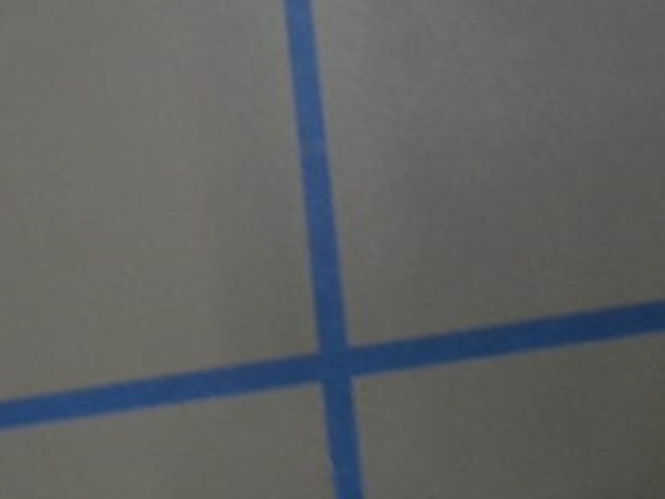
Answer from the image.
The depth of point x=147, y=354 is 34.9 cm.
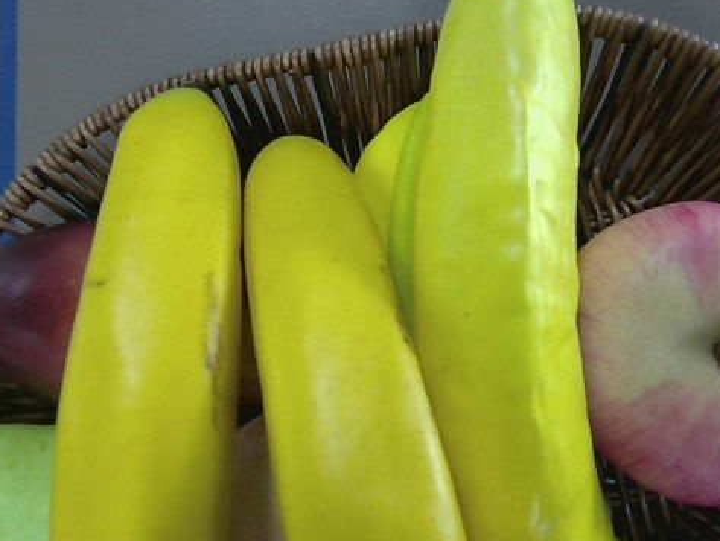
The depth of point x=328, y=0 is 28.3 cm.
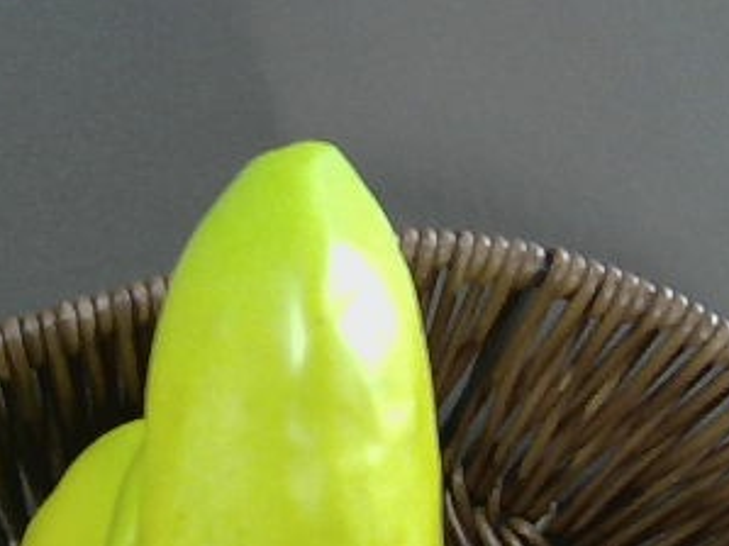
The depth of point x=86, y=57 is 23.2 cm.
